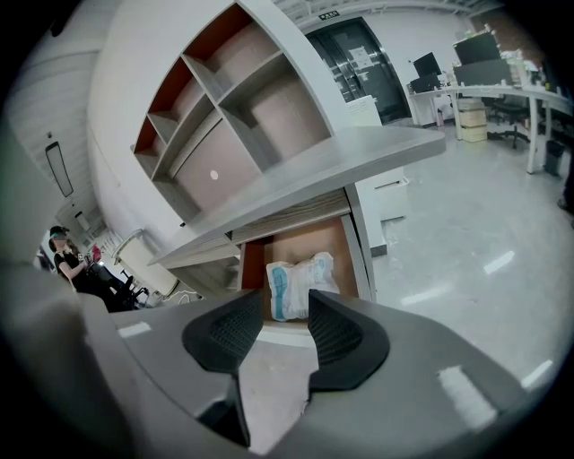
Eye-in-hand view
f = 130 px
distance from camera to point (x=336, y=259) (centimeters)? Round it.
20 cm
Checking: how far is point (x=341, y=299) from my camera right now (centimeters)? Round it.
8 cm
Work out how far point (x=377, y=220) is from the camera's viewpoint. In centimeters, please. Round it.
63 cm
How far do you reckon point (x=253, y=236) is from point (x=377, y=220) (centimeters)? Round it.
66 cm
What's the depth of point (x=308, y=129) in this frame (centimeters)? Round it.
42 cm
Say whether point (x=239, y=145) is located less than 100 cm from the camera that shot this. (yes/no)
yes
